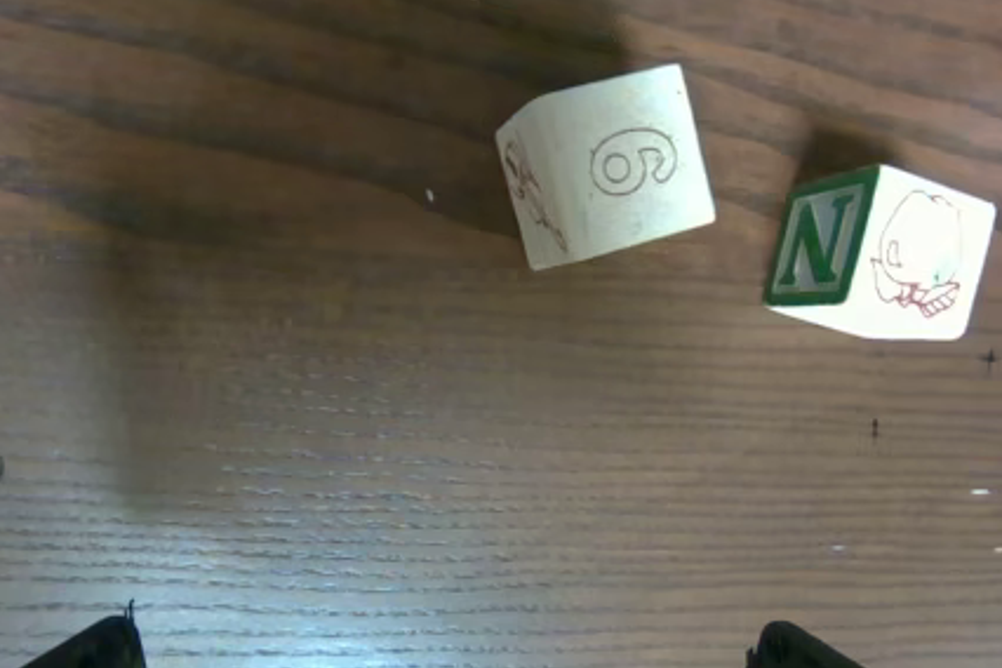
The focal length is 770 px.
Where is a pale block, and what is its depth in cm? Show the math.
Location: (608, 177)
Edges: (584, 85), (625, 247)
Span in the image = sqrt((625 - 584)^2 + (247 - 85)^2) = 167 px
True span ≈ 3.0 cm
Depth = focal length * true span / span in the image = 770 * 3.0 / 167 = 13.8 cm
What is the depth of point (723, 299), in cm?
18.0
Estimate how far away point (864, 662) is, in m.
0.20
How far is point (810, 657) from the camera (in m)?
0.08
